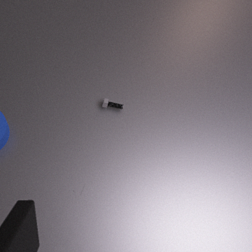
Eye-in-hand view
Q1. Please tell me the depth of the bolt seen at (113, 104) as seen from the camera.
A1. Looking through the camera, the bolt seen at (113, 104) is about 36.0cm away.

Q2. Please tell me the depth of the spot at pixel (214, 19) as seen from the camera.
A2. Looking through the camera, the spot at pixel (214, 19) is about 49.9cm away.

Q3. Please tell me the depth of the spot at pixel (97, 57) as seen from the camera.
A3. Looking through the camera, the spot at pixel (97, 57) is about 40.3cm away.

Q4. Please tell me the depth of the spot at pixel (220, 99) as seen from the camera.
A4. Looking through the camera, the spot at pixel (220, 99) is about 41.4cm away.

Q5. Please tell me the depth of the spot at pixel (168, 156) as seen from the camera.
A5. Looking through the camera, the spot at pixel (168, 156) is about 35.2cm away.

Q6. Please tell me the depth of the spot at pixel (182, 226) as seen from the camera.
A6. Looking through the camera, the spot at pixel (182, 226) is about 31.5cm away.

